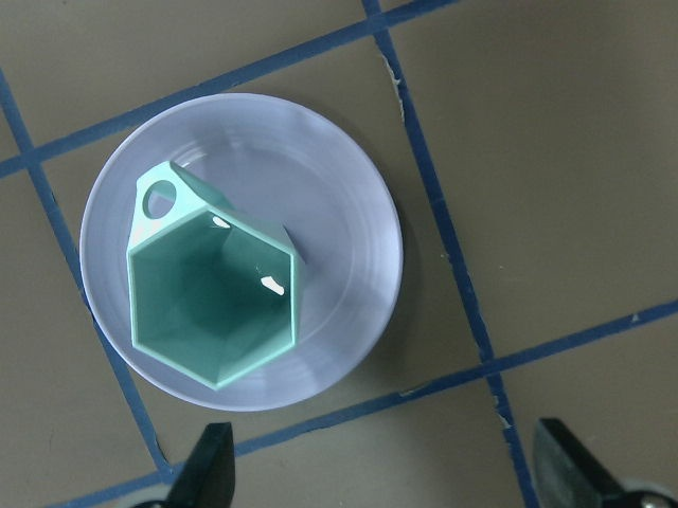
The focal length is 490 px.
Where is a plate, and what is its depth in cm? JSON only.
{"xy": [288, 168], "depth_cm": 31.8}
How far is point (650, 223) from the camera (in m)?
0.321
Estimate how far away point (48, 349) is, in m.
0.342
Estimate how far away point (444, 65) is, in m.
0.310
